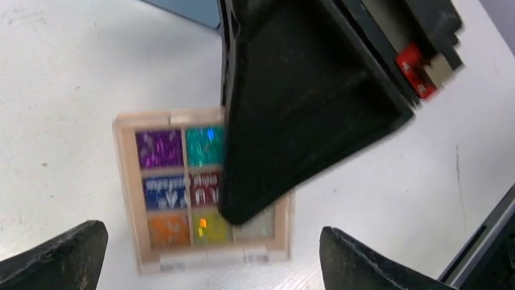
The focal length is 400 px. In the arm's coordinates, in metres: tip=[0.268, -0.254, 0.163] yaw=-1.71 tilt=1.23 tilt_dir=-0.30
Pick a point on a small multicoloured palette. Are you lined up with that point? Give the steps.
Small multicoloured palette: pixel (171, 152)
Going straight down, the gripper lands at: (192, 243)
Offset right in the image ≈ -0.016 m
Offset up in the image ≈ 0.032 m
Image right, in the arm's axes = (cos(yaw), sin(yaw)) = (cos(-1.71), sin(-1.71)) = (-0.139, -0.990)
Image up, in the arm's axes = (-sin(yaw), cos(yaw)) = (0.990, -0.139)
Move = offset right · image right + offset up · image up = -0.016 · (-0.139, -0.990) + 0.032 · (0.990, -0.139) = (0.034, 0.011) m
New position = tip + move = (0.268, -0.254) + (0.034, 0.011) = (0.302, -0.243) m
Distance to move = √(0.034² + 0.011²) = 0.036 m
Lined up (within 0.02 m)? 0.036 ≥ 0.02, so no
